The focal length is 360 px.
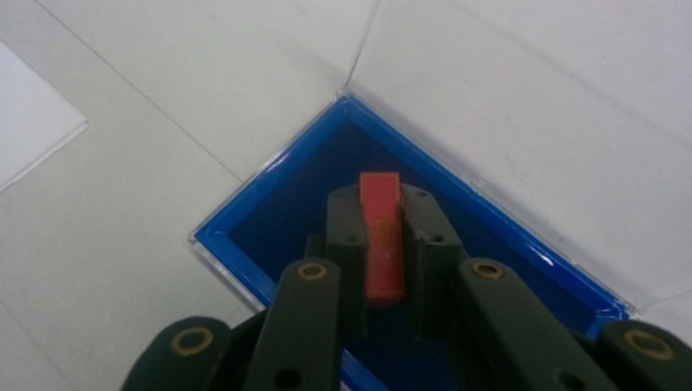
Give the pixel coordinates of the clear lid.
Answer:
(523,98)

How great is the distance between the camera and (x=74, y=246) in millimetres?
137

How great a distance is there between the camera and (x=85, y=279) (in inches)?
5.26

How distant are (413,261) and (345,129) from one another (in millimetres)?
78

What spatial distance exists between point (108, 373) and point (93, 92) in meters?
0.121

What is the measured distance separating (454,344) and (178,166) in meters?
0.129

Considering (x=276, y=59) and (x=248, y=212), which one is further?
(x=276, y=59)

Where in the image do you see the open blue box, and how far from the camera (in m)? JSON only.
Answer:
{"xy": [270, 202], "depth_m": 0.131}

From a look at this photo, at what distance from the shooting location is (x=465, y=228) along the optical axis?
132mm

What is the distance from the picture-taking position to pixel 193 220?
0.470 ft

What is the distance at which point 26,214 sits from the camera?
0.141m

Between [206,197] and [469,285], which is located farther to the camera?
[206,197]

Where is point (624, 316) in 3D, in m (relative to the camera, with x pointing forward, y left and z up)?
(0.120, -0.095, -0.042)

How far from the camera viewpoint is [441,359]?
11.6cm

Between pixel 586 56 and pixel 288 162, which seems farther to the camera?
pixel 586 56

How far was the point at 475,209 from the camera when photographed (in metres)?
0.133

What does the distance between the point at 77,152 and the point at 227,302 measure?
0.307 feet

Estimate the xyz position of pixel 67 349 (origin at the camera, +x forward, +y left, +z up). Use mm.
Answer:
(125, 99, -55)

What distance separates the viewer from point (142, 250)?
0.454 feet
